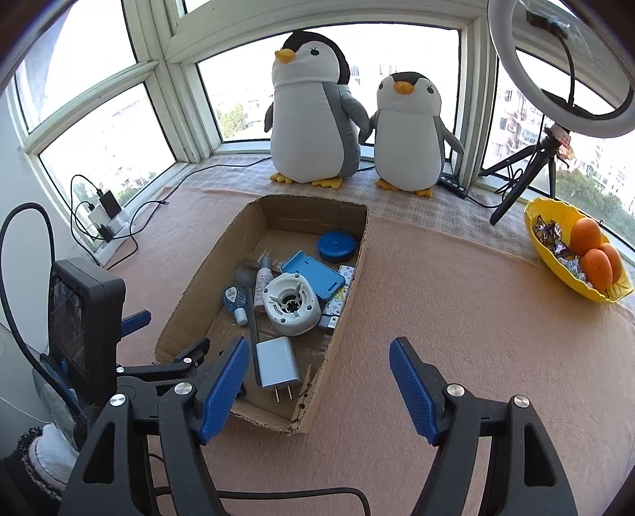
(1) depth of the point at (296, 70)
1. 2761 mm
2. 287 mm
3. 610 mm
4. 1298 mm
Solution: 2. 287 mm
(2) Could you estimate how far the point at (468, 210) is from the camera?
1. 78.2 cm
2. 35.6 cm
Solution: 2. 35.6 cm
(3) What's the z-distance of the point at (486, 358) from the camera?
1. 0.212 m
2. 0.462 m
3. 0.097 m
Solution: 1. 0.212 m
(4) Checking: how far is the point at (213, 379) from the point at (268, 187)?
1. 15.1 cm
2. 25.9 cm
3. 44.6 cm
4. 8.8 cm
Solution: 3. 44.6 cm
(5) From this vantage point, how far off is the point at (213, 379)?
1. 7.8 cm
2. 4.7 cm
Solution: 1. 7.8 cm
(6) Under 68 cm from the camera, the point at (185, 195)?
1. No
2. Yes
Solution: 2. Yes
